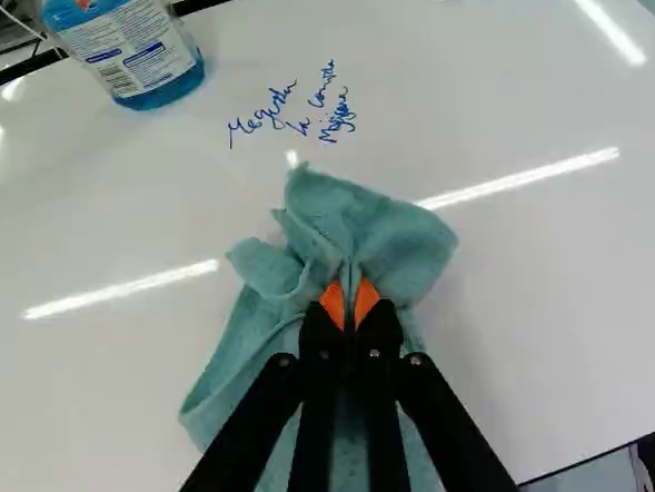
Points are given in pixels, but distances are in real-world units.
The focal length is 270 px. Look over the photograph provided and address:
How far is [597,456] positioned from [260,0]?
0.579 metres

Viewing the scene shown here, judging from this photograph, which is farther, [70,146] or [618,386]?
[70,146]

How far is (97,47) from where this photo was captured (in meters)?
0.259

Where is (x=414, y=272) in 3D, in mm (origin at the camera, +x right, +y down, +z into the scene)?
(56, 17, 168)

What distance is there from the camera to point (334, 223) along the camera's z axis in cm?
16.8

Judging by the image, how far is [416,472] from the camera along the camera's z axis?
5.71 inches

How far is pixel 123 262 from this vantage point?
261mm

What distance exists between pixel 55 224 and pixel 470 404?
42.0 cm

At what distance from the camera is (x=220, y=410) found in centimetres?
16.5

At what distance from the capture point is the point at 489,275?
0.202 m

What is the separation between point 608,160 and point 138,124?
0.489 metres

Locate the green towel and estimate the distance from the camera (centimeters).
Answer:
[365,229], 16.6 centimeters

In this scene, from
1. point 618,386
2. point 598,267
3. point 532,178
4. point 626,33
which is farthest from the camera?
point 626,33

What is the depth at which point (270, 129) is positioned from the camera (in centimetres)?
29.0

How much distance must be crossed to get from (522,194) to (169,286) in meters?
0.321

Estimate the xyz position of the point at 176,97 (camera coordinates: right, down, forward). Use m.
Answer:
(-0.176, -0.174, 0.323)

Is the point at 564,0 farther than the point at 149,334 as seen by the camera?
Yes

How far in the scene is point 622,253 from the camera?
0.188 metres
